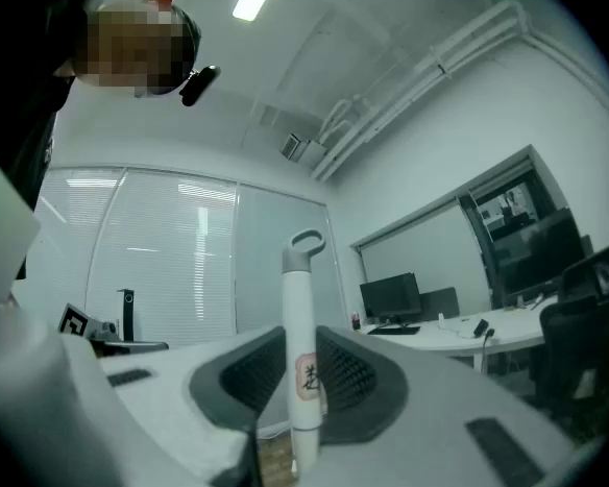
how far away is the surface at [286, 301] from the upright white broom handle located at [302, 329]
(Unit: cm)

distance from the upright white broom handle located at [302, 329] to the surface at [286, 301] is roughly 2.1 centimetres

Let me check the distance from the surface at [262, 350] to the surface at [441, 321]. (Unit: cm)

The vector from the surface at [262, 350] to the surface at [441, 321] has a length of 145.1 centimetres.

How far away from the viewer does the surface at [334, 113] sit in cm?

The distance between the lens and the surface at [334, 113] is 161.7 centimetres.

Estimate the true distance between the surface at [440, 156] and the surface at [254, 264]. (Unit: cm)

Measured point to point, the surface at [440, 156] and the surface at [254, 264] are 195.4 centimetres apart.

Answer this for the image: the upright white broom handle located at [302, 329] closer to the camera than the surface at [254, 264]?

Yes.

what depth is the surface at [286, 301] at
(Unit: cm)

Seen from the camera, the surface at [286, 301] lies at a depth of 9.9 centimetres.

